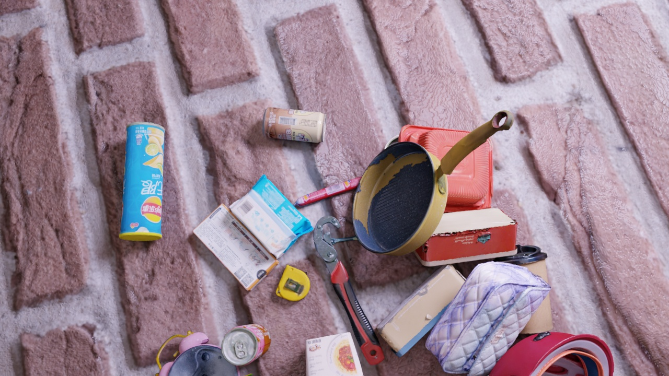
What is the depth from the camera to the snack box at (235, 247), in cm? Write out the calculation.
Edges: (207, 216), (265, 276)
Physical span parallel to the image plane ≈ 15.2 cm
Span in the image = √((265 - 207)² + (276 - 216)²) = 83 px
Focal length ≈ 480 px
Depth = focal length · physical span / span in the image = 480 · 15.2 / 83 = 87.9 cm
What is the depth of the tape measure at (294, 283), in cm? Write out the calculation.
Edges: (300, 269), (287, 300)
Physical span parallel to the image plane ≈ 5.9 cm
Span in the image = √((300 - 287)² + (300 - 269)²) = 34 px
Depth = focal length · physical span / span in the image = 480 · 5.9 / 34 = 83.3 cm
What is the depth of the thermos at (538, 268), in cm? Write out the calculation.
Edges: (517, 244), (548, 331)
Physical span parallel to the image plane ≈ 15.8 cm
Span in the image = √((548 - 517)² + (331 - 244)²) = 92 px
Depth = focal length · physical span / span in the image = 480 · 15.8 / 92 = 82.4 cm
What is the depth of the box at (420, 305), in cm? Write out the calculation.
Edges: (387, 343), (460, 273)
Physical span parallel to the image plane ≈ 17.2 cm
Span in the image = √((460 - 387)² + (343 - 273)²) = 101 px
Depth = focal length · physical span / span in the image = 480 · 17.2 / 101 = 81.7 cm
